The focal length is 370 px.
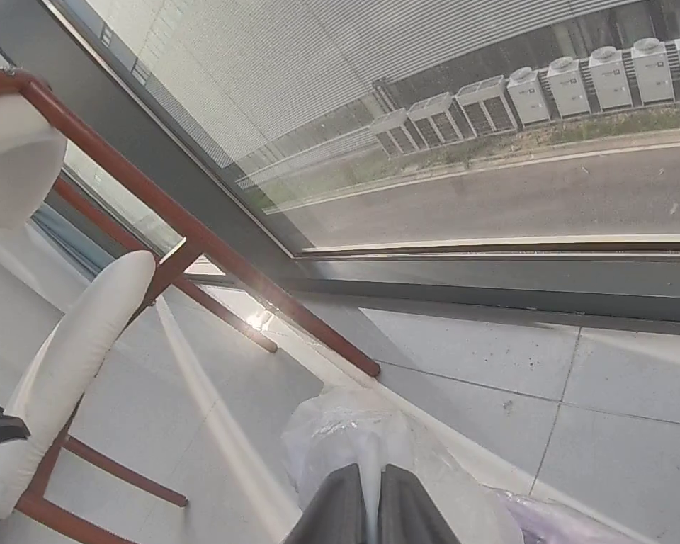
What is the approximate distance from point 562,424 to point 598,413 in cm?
4.8

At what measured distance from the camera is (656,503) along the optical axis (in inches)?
10.28

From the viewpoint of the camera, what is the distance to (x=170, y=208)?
0.406 metres

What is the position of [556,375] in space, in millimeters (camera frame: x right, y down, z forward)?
(287, 138, 428)

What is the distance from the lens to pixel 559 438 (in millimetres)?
376

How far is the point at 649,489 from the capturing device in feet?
0.901

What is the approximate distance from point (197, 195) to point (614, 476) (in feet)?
3.180

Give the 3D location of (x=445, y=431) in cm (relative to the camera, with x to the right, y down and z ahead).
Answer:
(15.0, 22.8, 48.6)

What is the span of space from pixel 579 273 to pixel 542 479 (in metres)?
0.278

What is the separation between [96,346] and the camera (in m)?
0.343

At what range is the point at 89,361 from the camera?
1.100 feet

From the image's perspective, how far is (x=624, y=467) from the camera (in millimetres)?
308

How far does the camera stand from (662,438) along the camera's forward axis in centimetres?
29.6

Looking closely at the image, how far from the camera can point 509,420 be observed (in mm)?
432

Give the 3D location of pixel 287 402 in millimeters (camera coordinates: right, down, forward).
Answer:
(-114, 277, 756)
